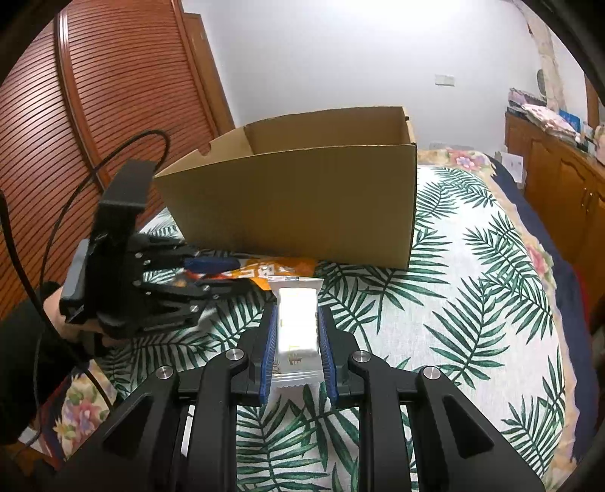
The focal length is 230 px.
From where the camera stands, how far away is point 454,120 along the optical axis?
4.558ft

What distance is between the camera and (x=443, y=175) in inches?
13.31

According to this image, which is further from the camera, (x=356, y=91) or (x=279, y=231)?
(x=356, y=91)

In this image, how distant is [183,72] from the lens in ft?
2.71

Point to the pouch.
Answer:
(280, 271)

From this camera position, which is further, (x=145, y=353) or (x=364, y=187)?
(x=145, y=353)

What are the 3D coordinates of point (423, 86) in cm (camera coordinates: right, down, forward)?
(101.9, -132.2, 130.8)

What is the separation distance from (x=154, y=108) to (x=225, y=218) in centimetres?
94.5

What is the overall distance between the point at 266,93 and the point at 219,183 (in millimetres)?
2077

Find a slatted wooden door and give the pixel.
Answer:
(95,95)

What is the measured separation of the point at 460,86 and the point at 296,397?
7.223ft

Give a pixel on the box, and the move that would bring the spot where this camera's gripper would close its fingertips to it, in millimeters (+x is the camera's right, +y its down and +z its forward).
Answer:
[295, 197], offset (-2, -83, 69)

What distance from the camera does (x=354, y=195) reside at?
0.582 ft

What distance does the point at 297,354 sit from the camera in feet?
0.35

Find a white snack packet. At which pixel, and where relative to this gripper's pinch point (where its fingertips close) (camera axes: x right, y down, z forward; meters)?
[297, 318], offset (0.000, -0.002, -0.013)

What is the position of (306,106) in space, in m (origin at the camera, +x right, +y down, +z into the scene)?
(0.090, -1.276, 1.768)

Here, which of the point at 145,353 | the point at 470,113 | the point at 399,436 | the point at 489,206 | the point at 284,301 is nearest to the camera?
the point at 399,436

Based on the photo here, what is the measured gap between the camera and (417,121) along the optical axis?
1541 millimetres

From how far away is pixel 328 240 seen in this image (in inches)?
8.74

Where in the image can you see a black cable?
(73, 195)

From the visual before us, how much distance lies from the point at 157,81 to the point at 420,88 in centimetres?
182.9

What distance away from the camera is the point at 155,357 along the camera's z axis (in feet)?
0.62

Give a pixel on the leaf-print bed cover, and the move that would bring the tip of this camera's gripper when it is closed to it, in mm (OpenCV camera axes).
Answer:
(473, 303), offset (158, 10, 31)
